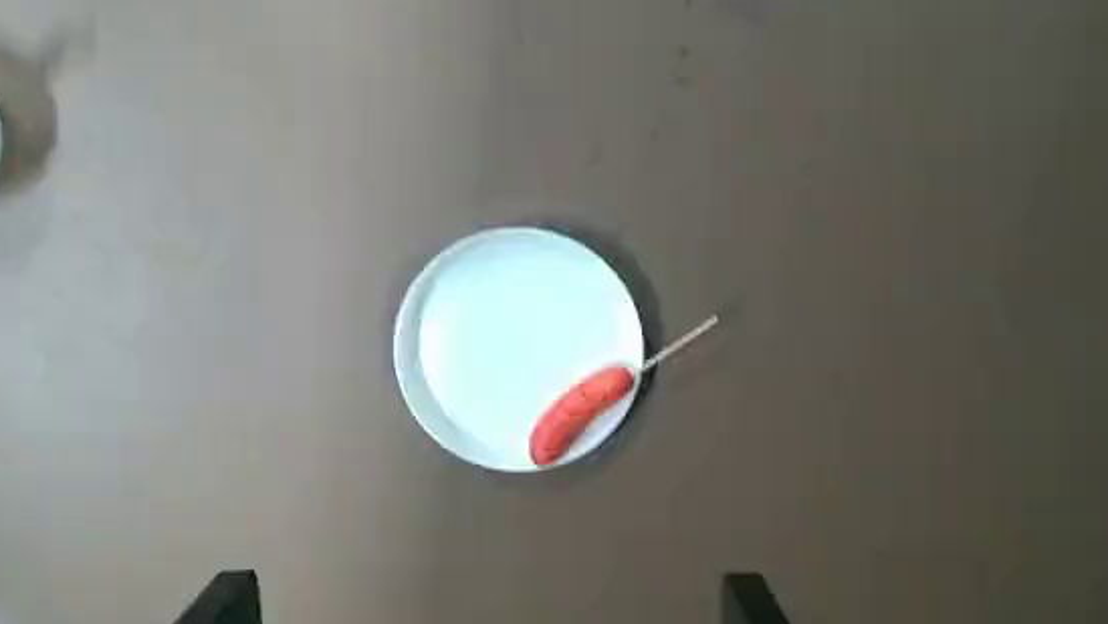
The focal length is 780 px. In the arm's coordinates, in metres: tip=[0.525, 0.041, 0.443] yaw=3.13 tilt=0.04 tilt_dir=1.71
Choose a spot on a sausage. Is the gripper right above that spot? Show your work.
Sausage: pixel (598, 392)
Going straight down, the gripper lands at: (525, 287)
Error right in the picture: about 0.052 m
Error up in the picture: about -0.075 m
Picture right, in the arm's axes = (cos(yaw), sin(yaw)) = (cos(3.13), sin(3.13)) = (-1.000, 0.012)
Picture up, in the arm's axes = (-sin(yaw), cos(yaw)) = (-0.012, -1.000)
Move = error right * picture right + error up * picture up = 0.052 * (-1.000, 0.012) + (-0.075) * (-0.012, -1.000) = (-0.051, 0.076) m
Target = tip + move = (0.525, 0.041) + (-0.051, 0.076) = (0.474, 0.117) m
Length of the move = sqrt((-0.051)^2 + 0.076^2) = 0.092 m
Lined up (within 0.02 m)? 0.092 >= 0.02, so no
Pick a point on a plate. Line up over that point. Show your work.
Plate: pixel (511, 314)
Going straight down, the gripper lands at: (525, 287)
Error right in the picture: about -0.011 m
Error up in the picture: about -0.020 m
Picture right, in the arm's axes = (cos(yaw), sin(yaw)) = (cos(3.13), sin(3.13)) = (-1.000, 0.012)
Picture up, in the arm's axes = (-sin(yaw), cos(yaw)) = (-0.012, -1.000)
Move = error right * picture right + error up * picture up = -0.011 * (-1.000, 0.012) + (-0.020) * (-0.012, -1.000) = (0.011, 0.020) m
Target = tip + move = (0.525, 0.041) + (0.011, 0.020) = (0.536, 0.061) m
Length of the move = sqrt(0.011^2 + 0.020^2) = 0.023 m
Lined up already (within 0.02 m)? 0.023 >= 0.02, so no
